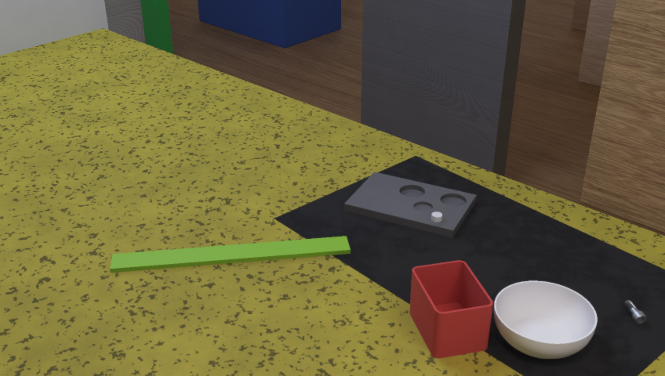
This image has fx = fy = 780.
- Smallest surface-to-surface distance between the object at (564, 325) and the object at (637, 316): 5.9 cm
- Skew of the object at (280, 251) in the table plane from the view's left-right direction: 8°
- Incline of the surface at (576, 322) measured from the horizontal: 51°
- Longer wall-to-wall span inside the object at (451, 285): 7.4 cm
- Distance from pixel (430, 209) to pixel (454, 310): 26.9 cm
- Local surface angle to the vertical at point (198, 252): 90°
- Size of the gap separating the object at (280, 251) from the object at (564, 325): 19.4 cm
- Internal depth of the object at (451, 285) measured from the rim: 5.3 cm
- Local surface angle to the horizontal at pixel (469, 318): 90°
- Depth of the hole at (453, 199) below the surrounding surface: 0.6 cm
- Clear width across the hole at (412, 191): 3.4 cm
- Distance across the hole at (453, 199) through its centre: 3.4 cm
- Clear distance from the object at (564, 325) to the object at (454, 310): 0.7 cm
